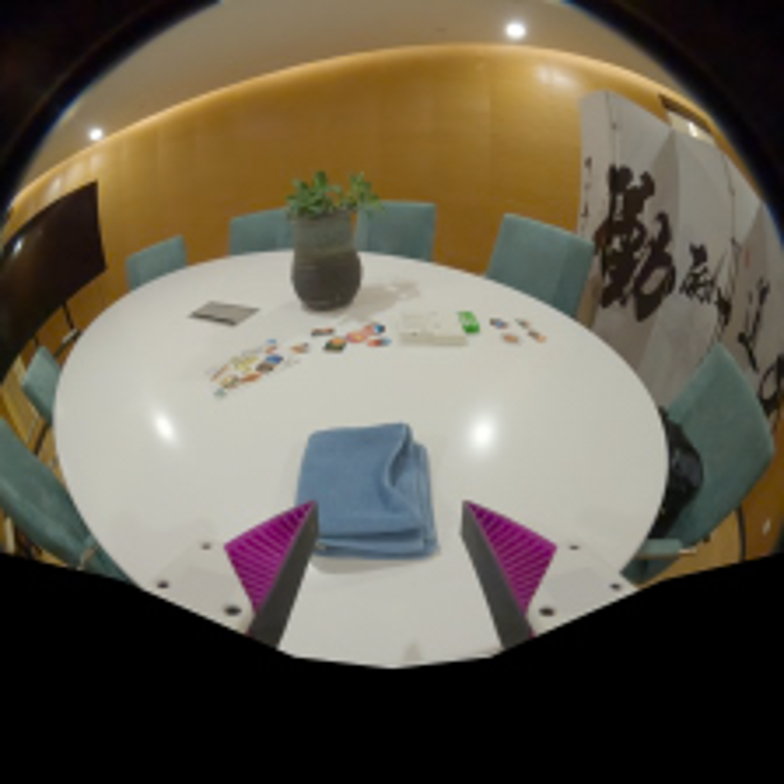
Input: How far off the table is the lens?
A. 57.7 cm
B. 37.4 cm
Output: B. 37.4 cm
